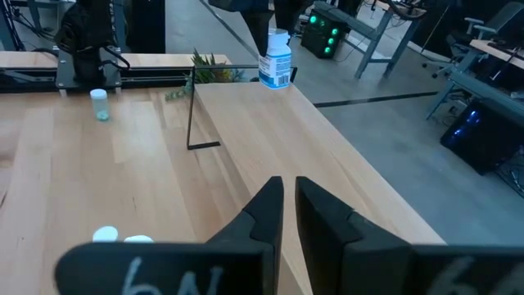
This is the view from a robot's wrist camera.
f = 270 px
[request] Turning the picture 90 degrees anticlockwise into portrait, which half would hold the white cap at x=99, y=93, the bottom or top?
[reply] bottom
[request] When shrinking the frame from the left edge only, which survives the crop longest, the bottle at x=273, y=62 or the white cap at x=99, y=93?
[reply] the bottle
